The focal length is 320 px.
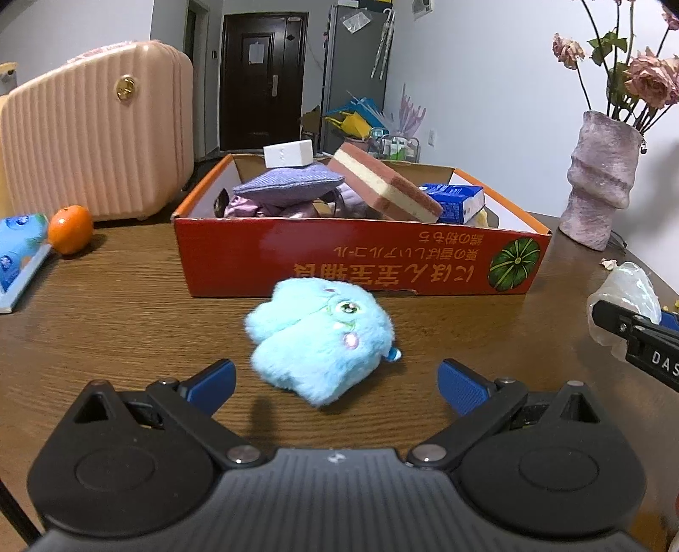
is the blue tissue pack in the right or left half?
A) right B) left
A)
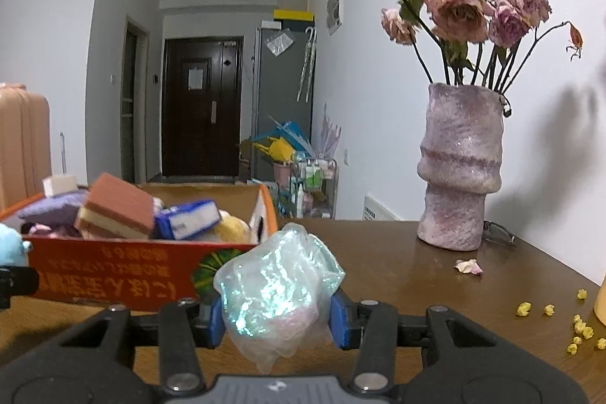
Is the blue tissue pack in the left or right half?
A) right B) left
B)
